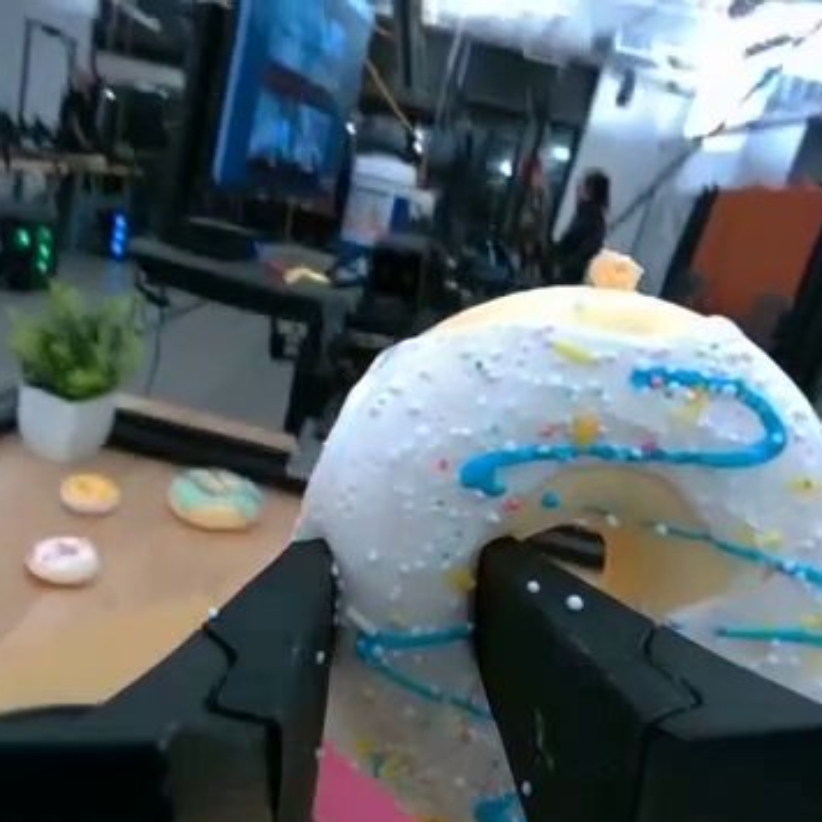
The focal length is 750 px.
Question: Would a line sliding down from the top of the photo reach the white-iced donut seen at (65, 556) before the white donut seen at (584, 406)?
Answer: No

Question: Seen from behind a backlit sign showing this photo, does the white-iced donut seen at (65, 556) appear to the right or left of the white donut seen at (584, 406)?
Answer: Right

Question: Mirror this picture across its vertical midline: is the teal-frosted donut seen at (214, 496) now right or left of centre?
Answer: Right

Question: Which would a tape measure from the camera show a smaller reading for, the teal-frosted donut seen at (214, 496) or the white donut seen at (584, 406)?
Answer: The white donut

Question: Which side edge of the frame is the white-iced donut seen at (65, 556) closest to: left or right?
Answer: Left

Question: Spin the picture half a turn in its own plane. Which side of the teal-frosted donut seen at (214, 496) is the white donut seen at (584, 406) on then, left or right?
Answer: Left

